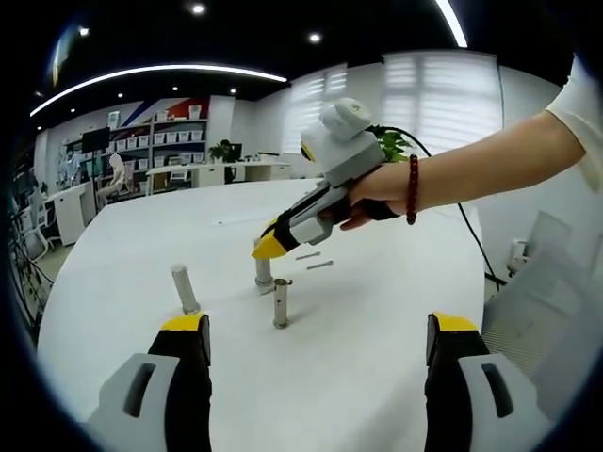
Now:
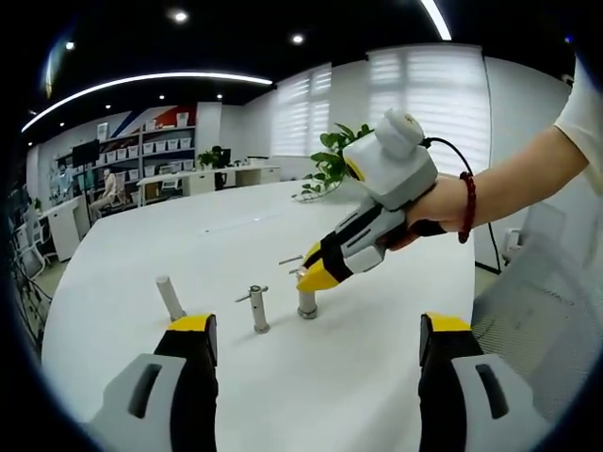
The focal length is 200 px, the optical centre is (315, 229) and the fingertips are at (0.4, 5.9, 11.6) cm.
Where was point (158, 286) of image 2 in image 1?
[173, 275]
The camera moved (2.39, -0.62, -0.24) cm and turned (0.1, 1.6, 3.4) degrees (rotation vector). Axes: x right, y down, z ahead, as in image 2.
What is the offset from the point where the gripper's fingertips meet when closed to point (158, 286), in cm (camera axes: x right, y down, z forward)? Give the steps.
In image 1: (173, 275)
Lens distortion: too large to triangulate
Depth by eye ≈ 17.3 cm
Right of the camera ≈ -18.2 cm
Down from the camera ≈ 6.7 cm
From the fingertips = (right, down, depth) - fingertips = (-18.2, 6.7, 17.3) - (0.4, 5.9, 11.6) = (-18.6, 0.8, 5.7) cm
If I closed now, would that point be between the fingertips? no
